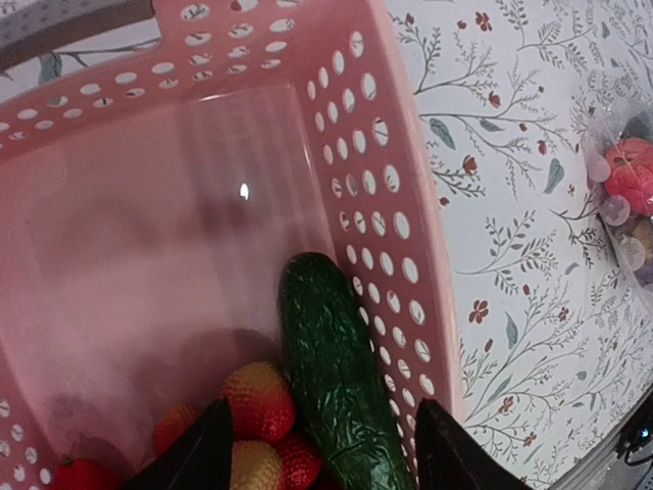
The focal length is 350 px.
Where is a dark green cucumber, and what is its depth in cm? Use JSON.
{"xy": [332, 378], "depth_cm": 13.8}
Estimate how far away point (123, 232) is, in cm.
14.2
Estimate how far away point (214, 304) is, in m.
0.157
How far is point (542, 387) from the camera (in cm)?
24.1
